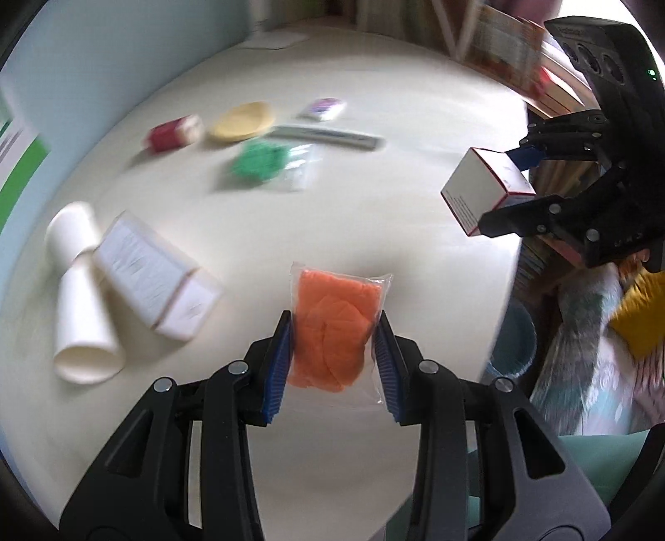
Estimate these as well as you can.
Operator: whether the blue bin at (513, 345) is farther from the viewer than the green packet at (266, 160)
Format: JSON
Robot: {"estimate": true}
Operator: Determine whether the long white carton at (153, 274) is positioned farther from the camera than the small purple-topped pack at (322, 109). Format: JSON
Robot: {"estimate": false}
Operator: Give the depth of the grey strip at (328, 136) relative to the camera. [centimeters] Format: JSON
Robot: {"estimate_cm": 25.3}
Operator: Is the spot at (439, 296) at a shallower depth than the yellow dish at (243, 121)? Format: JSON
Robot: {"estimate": true}
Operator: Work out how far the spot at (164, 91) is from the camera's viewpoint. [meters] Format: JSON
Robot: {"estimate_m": 0.347}
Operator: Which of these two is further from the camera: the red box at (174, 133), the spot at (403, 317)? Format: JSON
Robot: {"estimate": "red box at (174, 133)"}
